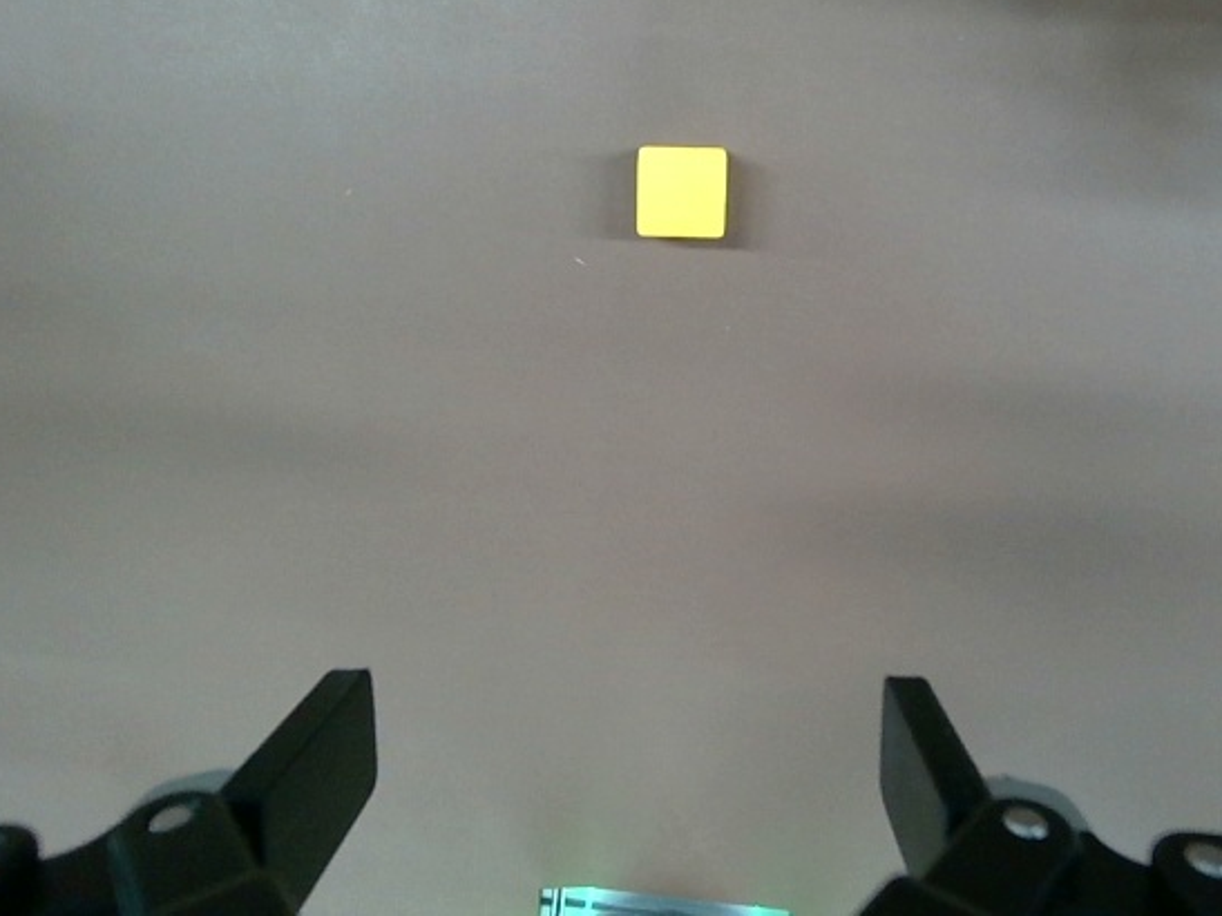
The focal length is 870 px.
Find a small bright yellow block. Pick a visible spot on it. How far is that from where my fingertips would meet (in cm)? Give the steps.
Where the fingertips would meet: at (636, 698), depth ~ 16.4 cm
Small bright yellow block: at (680, 177), depth ~ 49.3 cm
Forward = object depth - fingertip depth = 49.3 - 16.4 = 32.9 cm
Right of the fingertips ~ 0.3 cm
Down from the fingertips ~ -17.7 cm
Total distance = sqrt(forward**2 + right**2 + down**2) = sqrt(32.9**2 + 0.3**2 + (-17.7)**2) = 37.4 cm
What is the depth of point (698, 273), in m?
0.547
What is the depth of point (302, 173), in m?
0.537
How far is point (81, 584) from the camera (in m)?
0.613
